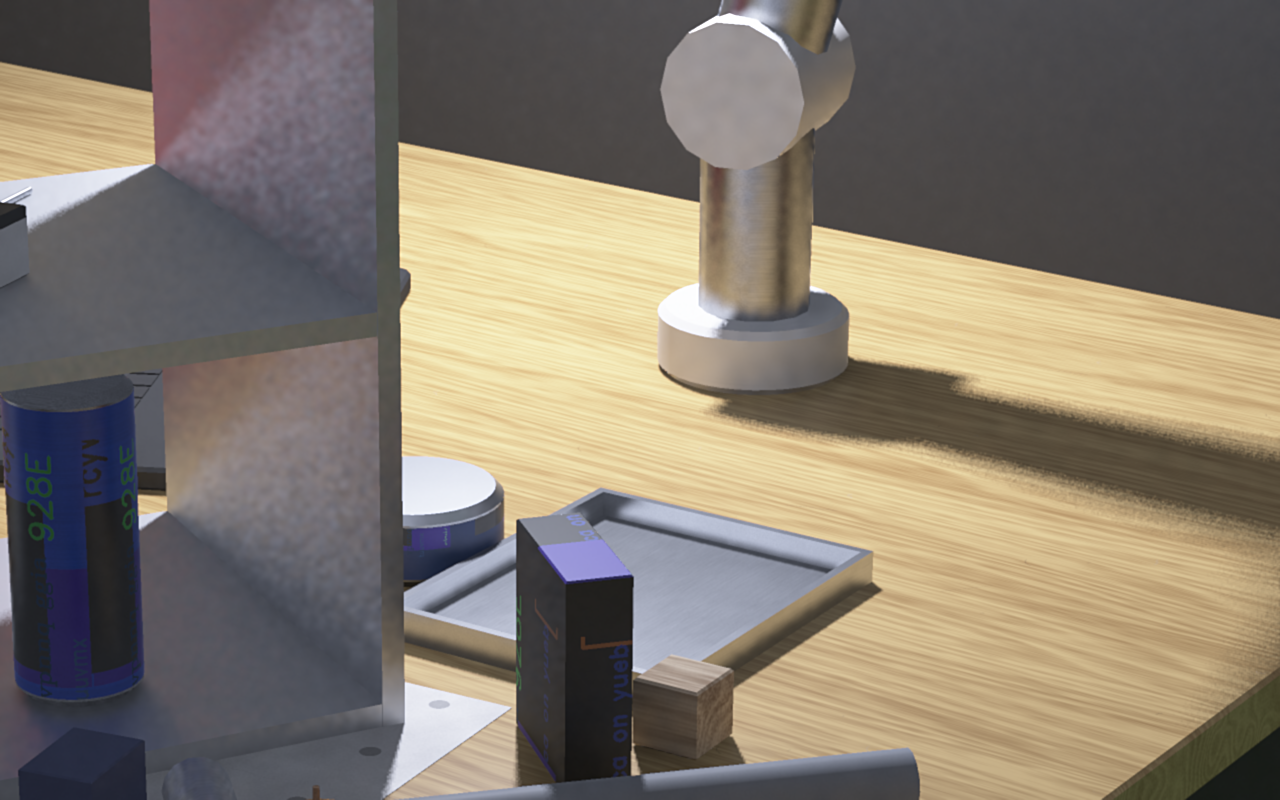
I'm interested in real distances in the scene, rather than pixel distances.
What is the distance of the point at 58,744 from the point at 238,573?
26.5cm

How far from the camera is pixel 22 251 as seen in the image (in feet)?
4.584

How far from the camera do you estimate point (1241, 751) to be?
1469mm

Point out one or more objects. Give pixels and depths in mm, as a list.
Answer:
- box [573, 648]: 1341 mm

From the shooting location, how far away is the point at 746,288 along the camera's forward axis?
182.4cm

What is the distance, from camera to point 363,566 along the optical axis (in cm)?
141.4

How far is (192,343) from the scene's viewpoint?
132.9 centimetres

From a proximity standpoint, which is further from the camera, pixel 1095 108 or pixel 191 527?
pixel 1095 108

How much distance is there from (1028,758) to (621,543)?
28.0 cm

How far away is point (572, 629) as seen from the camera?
1338mm

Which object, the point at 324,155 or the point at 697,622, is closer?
the point at 324,155

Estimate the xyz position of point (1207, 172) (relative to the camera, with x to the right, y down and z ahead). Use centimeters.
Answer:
(32.2, -12.9, 196.2)

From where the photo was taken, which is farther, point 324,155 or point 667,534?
point 667,534

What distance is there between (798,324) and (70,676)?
1.803 ft

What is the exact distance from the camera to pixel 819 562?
1.586 metres

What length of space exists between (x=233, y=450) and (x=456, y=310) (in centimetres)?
43.9

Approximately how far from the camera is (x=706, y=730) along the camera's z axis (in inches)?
54.96

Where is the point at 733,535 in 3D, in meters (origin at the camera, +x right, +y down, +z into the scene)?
(0.044, 0.063, 1.608)
